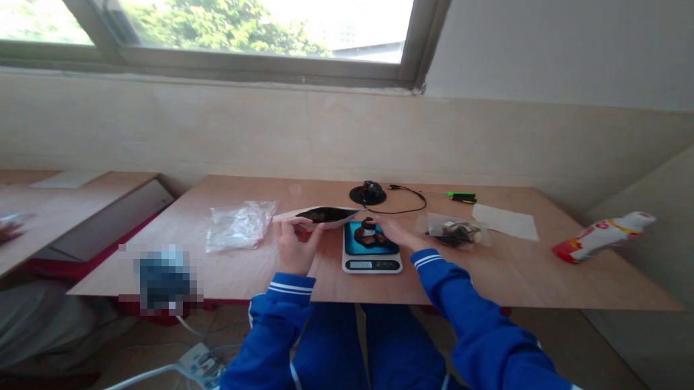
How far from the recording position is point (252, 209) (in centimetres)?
61.3

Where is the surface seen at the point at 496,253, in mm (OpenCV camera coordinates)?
(377, 197, 517)

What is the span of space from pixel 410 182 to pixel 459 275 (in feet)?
1.584

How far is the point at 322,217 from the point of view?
541 mm

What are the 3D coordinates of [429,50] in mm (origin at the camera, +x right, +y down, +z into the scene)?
(190, -439, 490)

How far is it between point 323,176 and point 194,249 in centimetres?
46.0

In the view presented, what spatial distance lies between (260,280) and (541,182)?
96.5 centimetres

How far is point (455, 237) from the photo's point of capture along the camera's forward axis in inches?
19.70

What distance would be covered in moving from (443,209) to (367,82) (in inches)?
20.36

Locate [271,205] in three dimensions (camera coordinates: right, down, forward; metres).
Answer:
(-0.227, 0.042, 0.656)

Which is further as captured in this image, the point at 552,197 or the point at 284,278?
the point at 552,197

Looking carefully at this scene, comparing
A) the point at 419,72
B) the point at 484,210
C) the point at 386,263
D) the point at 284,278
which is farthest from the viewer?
the point at 484,210

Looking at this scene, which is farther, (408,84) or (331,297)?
(408,84)

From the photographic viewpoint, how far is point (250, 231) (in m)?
0.548

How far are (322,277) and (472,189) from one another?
0.631 metres

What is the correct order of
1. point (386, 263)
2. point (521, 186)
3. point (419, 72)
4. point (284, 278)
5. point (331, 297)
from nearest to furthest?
point (284, 278) < point (331, 297) < point (386, 263) < point (419, 72) < point (521, 186)

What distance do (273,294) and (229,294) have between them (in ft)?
0.580

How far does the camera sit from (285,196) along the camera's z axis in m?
0.705

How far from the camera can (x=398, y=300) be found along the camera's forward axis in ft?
1.367

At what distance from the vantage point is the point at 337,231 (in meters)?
0.564

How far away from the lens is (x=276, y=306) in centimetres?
28.2

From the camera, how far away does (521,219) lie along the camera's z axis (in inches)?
24.65

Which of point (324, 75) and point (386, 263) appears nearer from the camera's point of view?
point (386, 263)
